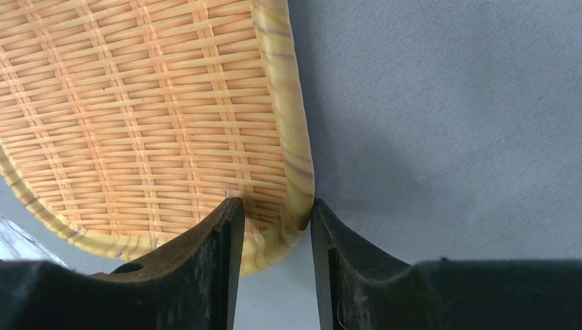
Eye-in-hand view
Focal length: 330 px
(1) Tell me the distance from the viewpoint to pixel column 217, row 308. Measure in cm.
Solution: approx. 9.6 centimeters
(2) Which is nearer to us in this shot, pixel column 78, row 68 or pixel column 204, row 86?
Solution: pixel column 204, row 86
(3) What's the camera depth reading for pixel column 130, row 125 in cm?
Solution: approx. 16.1 centimeters
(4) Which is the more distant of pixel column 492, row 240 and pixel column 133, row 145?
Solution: pixel column 133, row 145
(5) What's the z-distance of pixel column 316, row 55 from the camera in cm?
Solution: approx. 12.2 centimeters
